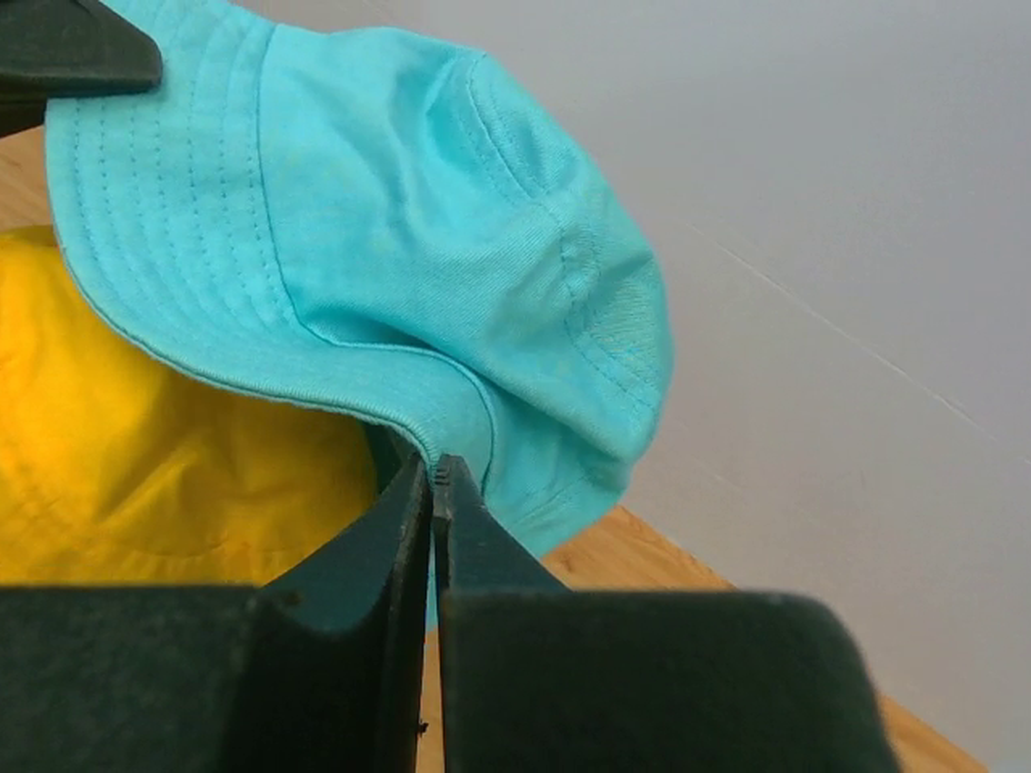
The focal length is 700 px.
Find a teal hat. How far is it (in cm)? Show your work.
Location: (350, 237)
Edges: (111, 98), (667, 384)
Size in pixels = √((667 − 111)² + (384 − 98)²) = 625 px
Physical size ≈ 16.6 cm
Distance = focal length × physical size / size in pixels = 700 × 16.6 / 625 = 18.6 cm
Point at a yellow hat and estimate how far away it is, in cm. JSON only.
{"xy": [13, 454], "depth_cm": 16.5}
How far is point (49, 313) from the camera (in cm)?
17.8
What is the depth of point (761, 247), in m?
0.44
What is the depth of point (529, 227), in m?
0.17
